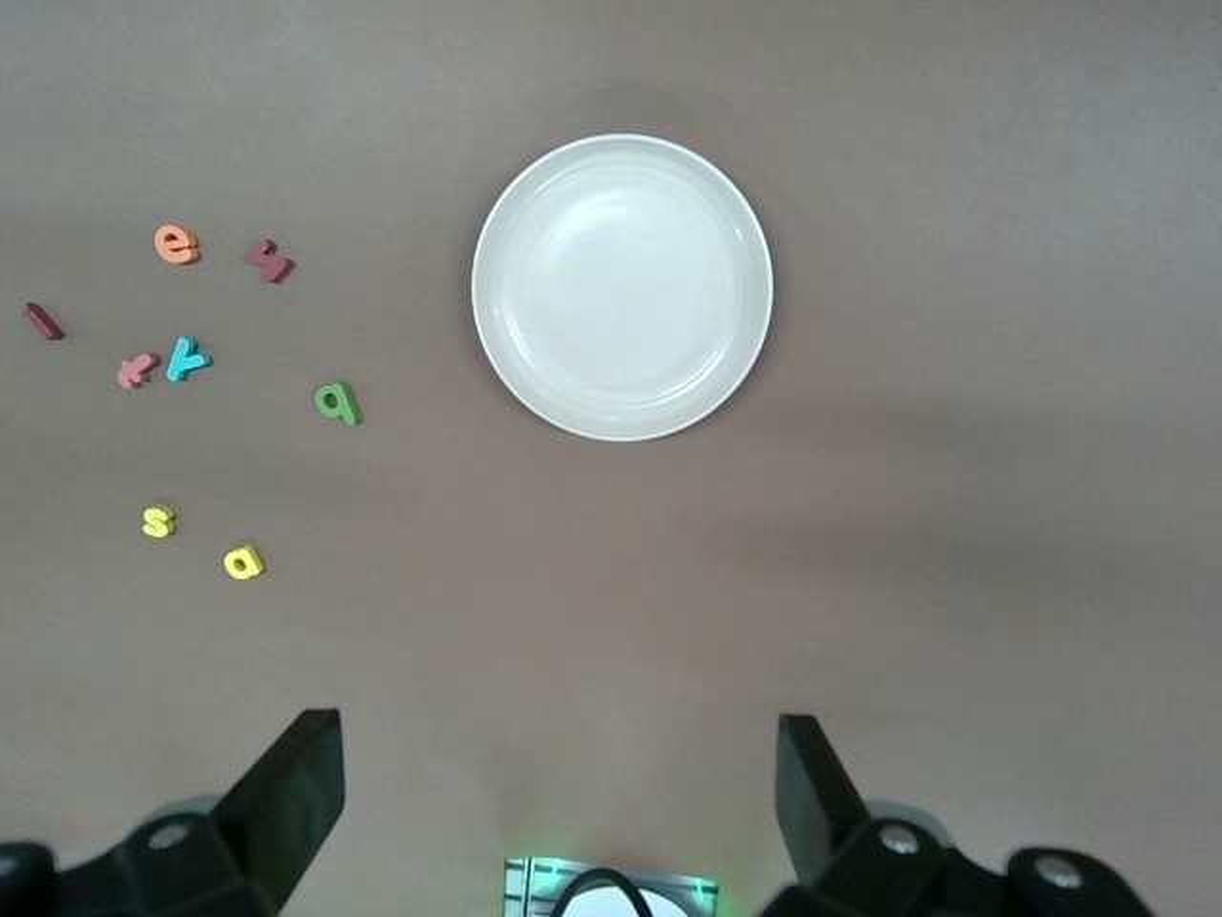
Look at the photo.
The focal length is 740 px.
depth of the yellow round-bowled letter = 59.2 cm
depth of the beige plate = 50.6 cm
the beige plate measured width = 19.9 cm
